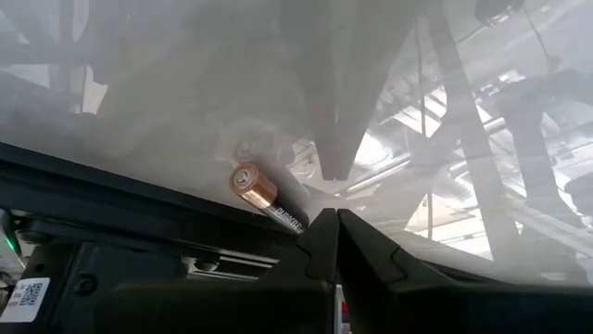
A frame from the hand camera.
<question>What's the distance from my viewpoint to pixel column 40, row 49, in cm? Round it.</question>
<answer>It's 6 cm away.</answer>
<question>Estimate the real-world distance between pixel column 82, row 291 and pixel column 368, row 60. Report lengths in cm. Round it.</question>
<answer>Approximately 11 cm.</answer>
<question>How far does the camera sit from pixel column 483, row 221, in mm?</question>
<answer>Somewhere near 148 mm.</answer>
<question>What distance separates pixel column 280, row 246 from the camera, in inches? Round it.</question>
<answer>Looks like 6 in.</answer>
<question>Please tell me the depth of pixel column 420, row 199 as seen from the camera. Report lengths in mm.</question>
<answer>Maybe 125 mm.</answer>
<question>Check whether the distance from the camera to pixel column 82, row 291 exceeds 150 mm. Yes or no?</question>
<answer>no</answer>
